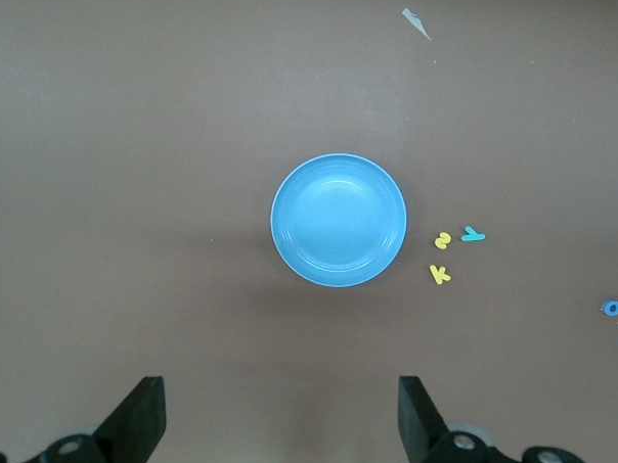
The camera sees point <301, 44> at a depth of 0.56 metres.
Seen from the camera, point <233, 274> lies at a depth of 0.62 metres.
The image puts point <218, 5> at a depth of 0.56 metres.
